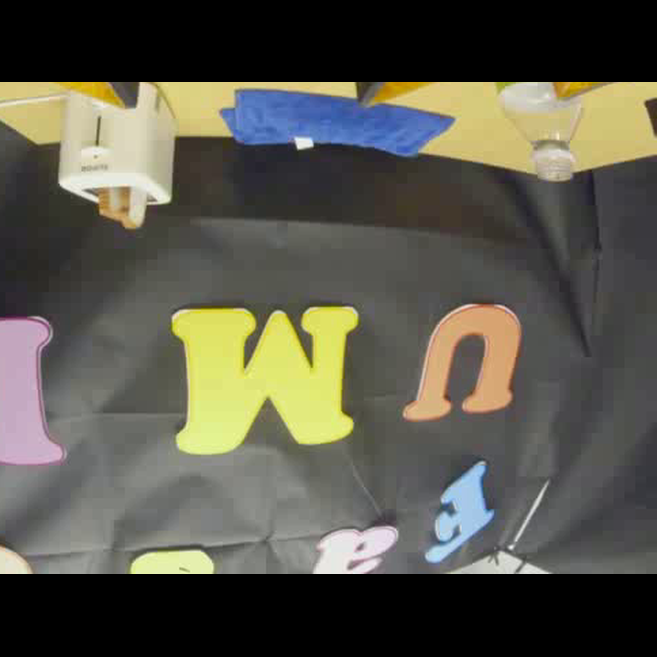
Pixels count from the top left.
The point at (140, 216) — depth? 22.4 inches.
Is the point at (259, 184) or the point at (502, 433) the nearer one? The point at (259, 184).
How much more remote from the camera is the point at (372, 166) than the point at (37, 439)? 8.0 inches.
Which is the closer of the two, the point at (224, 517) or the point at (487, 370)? The point at (224, 517).
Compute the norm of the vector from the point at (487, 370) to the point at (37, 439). 41.2 inches.
